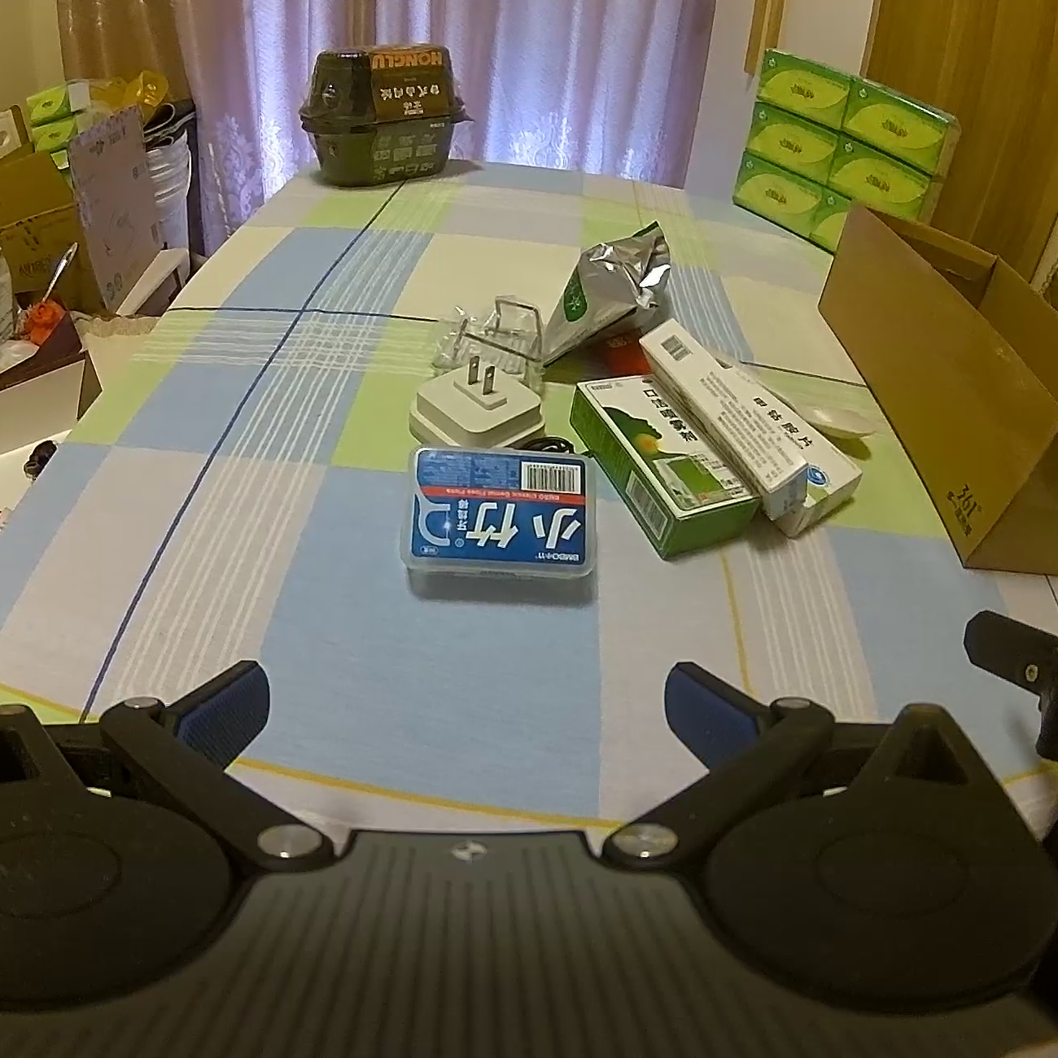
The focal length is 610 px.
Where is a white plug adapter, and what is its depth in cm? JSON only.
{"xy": [478, 408], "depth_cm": 32.4}
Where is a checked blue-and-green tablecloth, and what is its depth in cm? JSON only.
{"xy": [320, 456], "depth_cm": 33.3}
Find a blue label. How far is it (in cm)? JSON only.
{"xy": [503, 522], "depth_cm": 25.8}
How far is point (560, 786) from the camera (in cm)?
21.7
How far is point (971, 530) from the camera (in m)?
0.292
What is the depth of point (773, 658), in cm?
25.7
